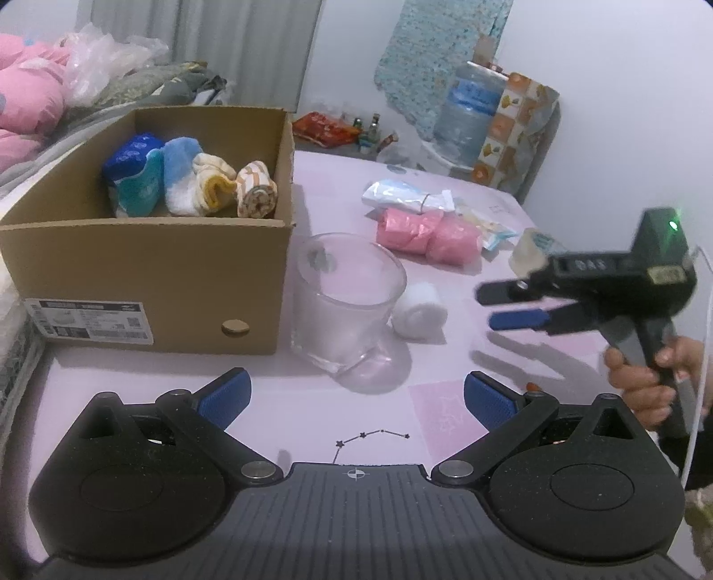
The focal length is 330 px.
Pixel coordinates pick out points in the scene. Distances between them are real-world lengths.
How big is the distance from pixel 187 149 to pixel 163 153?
0.121 feet

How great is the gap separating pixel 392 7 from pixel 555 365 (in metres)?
2.715

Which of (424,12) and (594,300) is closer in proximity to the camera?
(594,300)

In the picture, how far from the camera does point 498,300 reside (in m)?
0.230

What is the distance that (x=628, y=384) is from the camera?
0.183m

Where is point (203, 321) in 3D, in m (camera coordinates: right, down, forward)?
(-0.103, 0.019, 0.203)

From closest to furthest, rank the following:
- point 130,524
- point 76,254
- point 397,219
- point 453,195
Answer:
point 130,524
point 76,254
point 397,219
point 453,195

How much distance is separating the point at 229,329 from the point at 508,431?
188 mm

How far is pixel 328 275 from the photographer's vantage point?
0.250m

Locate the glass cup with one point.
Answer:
(348, 308)

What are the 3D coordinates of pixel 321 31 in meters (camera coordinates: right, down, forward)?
(-0.290, -2.022, 1.993)

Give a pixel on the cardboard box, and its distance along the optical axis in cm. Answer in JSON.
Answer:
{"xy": [147, 286], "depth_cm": 17.3}

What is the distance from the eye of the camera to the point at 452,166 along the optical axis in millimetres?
1152

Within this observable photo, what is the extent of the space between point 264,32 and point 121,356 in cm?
285.1

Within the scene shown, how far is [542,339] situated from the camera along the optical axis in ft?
1.090

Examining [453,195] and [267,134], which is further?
[453,195]

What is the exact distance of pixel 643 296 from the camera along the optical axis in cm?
17.6

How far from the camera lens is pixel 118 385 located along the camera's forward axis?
18.5 cm

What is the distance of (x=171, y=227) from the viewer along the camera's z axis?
0.152 m
